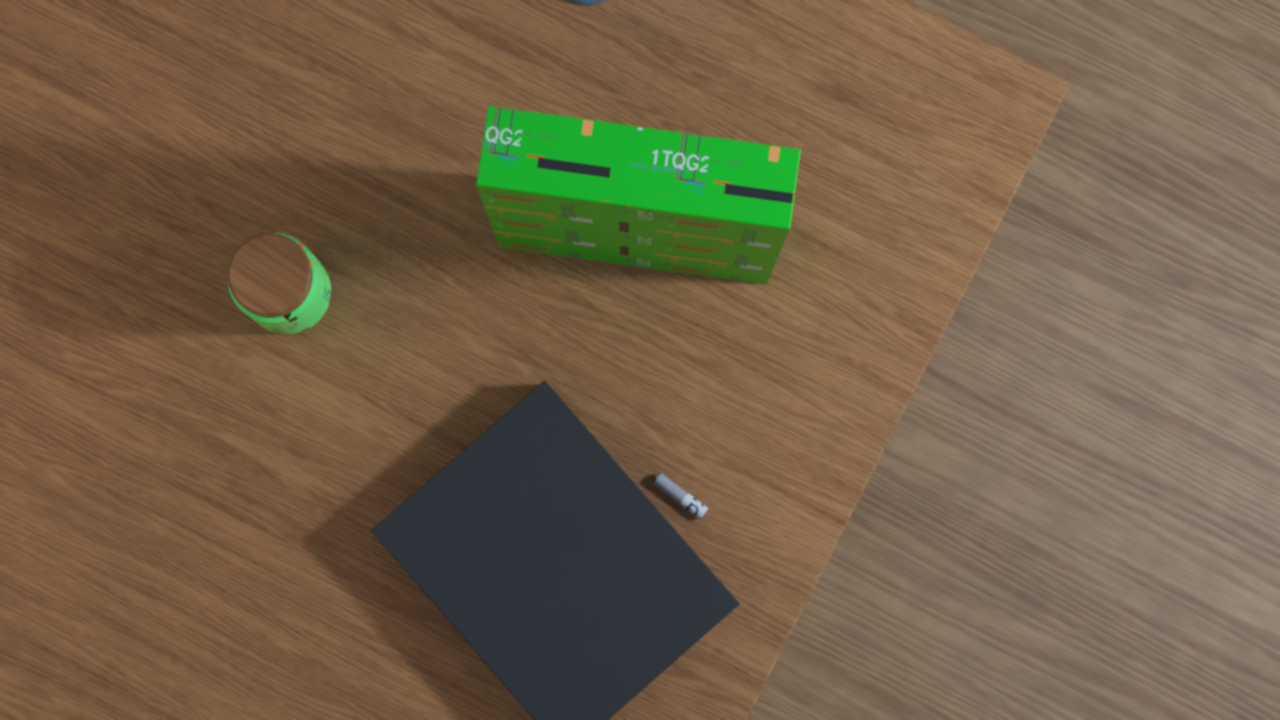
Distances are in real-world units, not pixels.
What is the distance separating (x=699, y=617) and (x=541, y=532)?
13.1 cm

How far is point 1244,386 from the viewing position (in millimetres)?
2725

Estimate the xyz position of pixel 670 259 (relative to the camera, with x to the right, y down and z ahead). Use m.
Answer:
(0.022, -0.073, 1.935)

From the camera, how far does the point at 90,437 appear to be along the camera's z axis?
199.0 cm

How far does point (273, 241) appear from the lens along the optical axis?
189.4 cm

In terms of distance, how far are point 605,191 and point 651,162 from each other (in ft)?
0.115

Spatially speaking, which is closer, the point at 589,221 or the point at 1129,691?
the point at 589,221

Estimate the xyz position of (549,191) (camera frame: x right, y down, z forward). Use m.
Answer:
(-0.058, -0.108, 1.706)

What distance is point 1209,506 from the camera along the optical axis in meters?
2.713

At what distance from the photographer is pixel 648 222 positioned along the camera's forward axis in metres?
1.764

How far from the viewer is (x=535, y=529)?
1946 millimetres

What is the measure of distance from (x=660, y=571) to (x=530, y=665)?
11.7 cm

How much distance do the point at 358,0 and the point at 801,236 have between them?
1.248ft

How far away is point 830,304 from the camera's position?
2.000 metres

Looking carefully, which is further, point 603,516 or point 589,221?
point 603,516

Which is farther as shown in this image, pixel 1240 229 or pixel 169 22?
pixel 1240 229

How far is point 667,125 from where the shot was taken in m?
2.012
